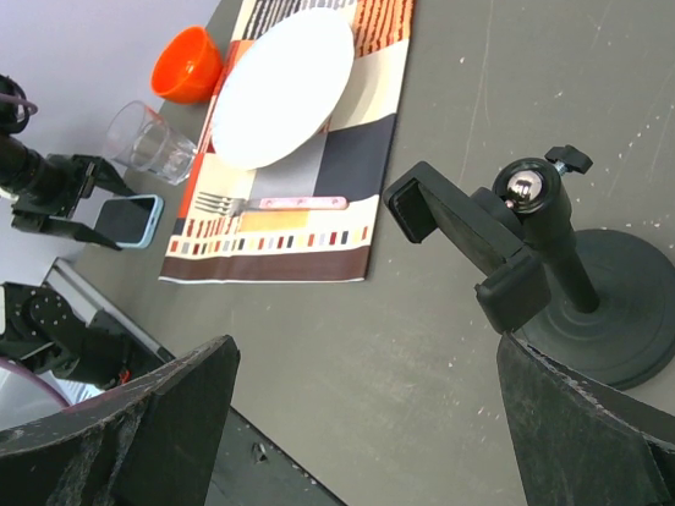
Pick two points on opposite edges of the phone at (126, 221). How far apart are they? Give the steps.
Actual span ≈ 7.7 cm
Endpoints: (118, 246), (136, 195)
Span in the image = √((136 − 118)² + (246 − 195)²) = 54 px
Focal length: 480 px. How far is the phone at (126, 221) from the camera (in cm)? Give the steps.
Depth = focal length × actual span ÷ span in the image = 480 × 7.7 ÷ 54 = 68.4 cm
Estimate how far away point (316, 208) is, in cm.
49.5
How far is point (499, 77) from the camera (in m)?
0.434
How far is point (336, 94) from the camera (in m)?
0.484
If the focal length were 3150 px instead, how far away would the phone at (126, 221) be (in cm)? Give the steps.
Depth = focal length × actual span ÷ span in the image = 3150 × 7.7 ÷ 54 = 449.2 cm
